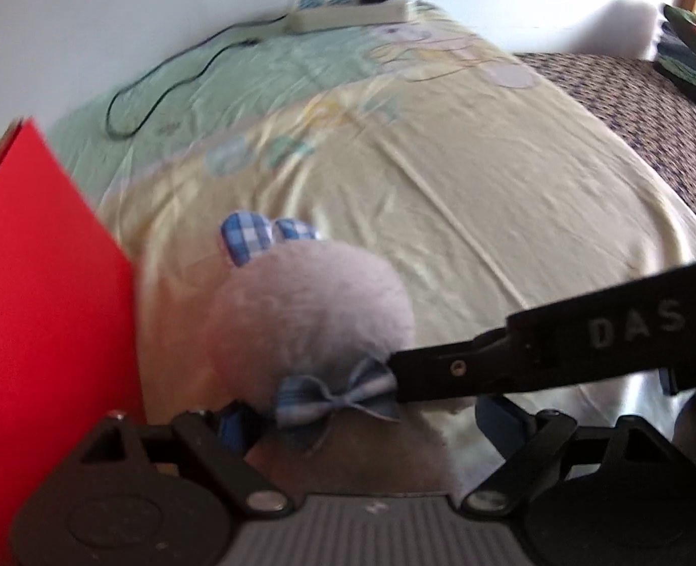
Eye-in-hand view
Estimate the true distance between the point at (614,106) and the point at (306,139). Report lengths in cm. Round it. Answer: About 60 centimeters, straight-line.
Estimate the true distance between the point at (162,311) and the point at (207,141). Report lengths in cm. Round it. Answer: About 17 centimeters, straight-line.
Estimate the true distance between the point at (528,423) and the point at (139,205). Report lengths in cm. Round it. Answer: About 29 centimeters, straight-line.
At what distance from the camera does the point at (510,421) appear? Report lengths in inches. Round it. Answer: 4 inches.
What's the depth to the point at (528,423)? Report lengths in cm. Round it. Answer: The camera is 10 centimeters from the point at (528,423).
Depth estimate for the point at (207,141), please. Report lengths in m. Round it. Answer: Approximately 0.30 meters.
